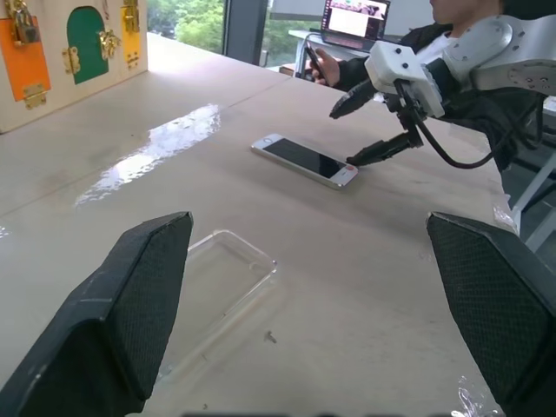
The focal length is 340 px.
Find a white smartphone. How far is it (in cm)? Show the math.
Pixel: (315, 165)
Edge pixels: (258, 140), (350, 180)
Span in pixels = √((350 − 258)² + (180 − 140)²) = 100 px
Physical span ≈ 11.6 cm
Depth = focal length × physical span ÷ span in pixels = 340 × 11.6 ÷ 100 = 39.4 cm
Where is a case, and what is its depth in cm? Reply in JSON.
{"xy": [68, 49], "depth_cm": 37.9}
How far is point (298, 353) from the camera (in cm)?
19.7
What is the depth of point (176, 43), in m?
0.700
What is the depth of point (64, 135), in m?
0.355
